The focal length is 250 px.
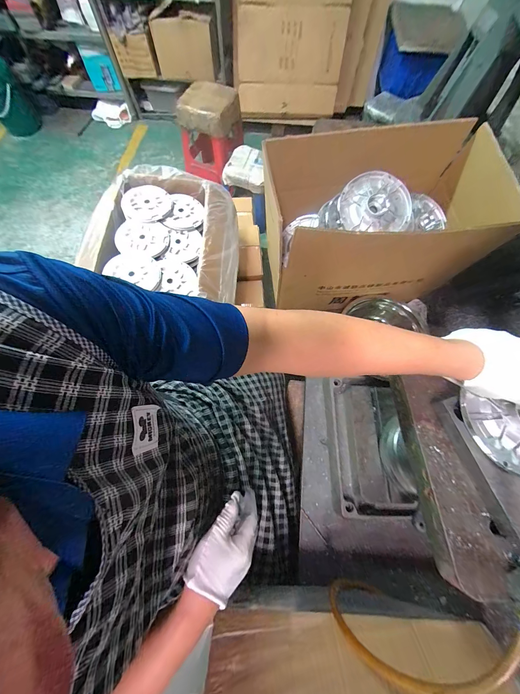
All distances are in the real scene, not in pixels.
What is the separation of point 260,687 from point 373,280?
0.71m

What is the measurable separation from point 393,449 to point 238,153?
1592 mm

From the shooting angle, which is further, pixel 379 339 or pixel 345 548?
pixel 345 548

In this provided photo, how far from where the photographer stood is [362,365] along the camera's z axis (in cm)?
30.0

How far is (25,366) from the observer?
15.2 centimetres

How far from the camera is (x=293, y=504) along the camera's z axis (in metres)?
0.64

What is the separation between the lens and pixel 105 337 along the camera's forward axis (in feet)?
0.64

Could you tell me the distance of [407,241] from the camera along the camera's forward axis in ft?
1.54

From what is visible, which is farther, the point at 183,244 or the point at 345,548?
the point at 183,244

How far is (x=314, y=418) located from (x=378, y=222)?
451 mm

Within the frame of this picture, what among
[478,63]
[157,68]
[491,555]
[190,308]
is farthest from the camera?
[157,68]

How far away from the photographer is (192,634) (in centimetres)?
28.5

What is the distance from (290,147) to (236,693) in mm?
900

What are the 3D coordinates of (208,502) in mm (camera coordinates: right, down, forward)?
(-78, 233, 370)

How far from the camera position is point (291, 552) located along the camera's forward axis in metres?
0.57

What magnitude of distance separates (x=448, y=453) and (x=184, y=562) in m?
0.36

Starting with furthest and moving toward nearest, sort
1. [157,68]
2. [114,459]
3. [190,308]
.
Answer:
1. [157,68]
2. [190,308]
3. [114,459]

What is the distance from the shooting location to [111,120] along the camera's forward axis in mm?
1979

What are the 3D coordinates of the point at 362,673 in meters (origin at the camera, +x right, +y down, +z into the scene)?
(0.139, 0.445, 0.342)

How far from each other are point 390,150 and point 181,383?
700 millimetres

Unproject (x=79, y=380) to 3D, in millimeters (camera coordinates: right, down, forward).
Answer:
(-130, 24, 174)

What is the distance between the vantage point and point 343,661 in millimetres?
352
